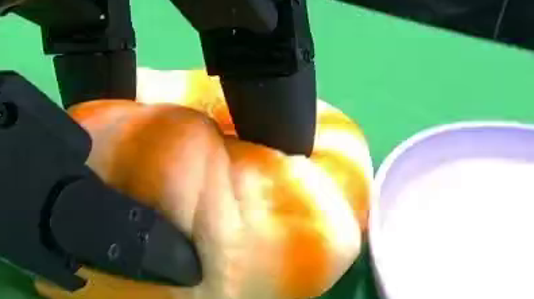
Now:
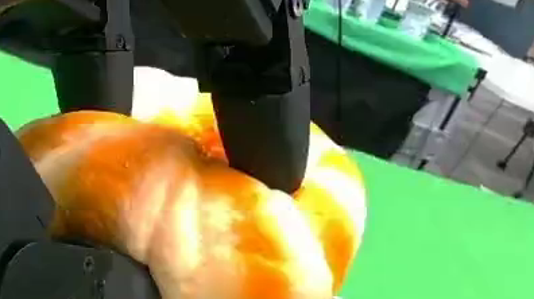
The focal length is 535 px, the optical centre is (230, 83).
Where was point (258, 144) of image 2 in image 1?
moved
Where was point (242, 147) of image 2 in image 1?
moved
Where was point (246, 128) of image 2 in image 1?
moved
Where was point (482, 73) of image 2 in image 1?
out of view
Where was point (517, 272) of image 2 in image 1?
out of view
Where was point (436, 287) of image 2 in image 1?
out of view
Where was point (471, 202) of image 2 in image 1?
out of view
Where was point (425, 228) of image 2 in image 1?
out of view
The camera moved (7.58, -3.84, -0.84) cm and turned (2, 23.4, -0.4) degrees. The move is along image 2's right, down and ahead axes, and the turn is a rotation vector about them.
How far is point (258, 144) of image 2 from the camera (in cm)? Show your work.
Same point in image 1: it moved, so can't triangulate
Estimated depth ≈ 12.8 cm
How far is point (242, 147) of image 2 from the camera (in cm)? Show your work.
Same point in image 1: it moved, so can't triangulate
Estimated depth ≈ 12.9 cm
